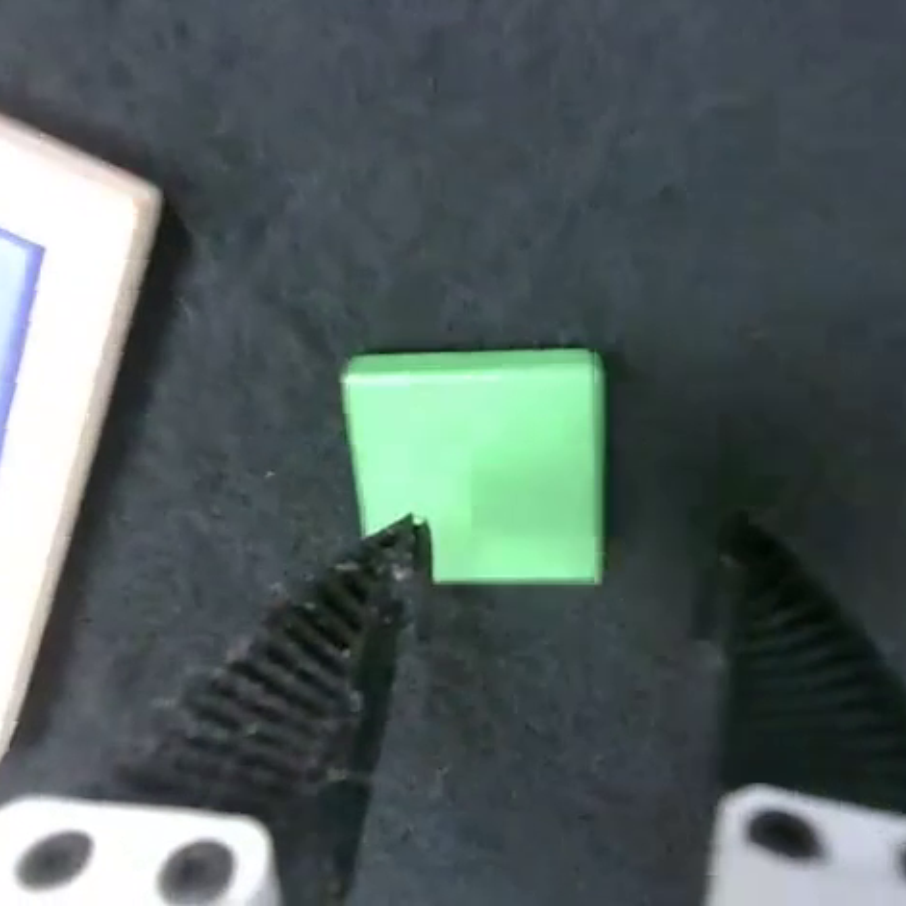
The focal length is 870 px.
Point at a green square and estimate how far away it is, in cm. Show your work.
Location: (474, 443)
Edge pixels: (354, 466), (601, 466)
Apparent size = 601 - 354 = 247 px
Actual size: about 3.7 cm
Distance from the camera = focal length * actual size / apparent size = 870 * 3.7 / 247 = 13.0 cm
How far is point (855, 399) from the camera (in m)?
0.134
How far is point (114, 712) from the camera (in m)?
0.167
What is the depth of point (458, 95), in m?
0.114
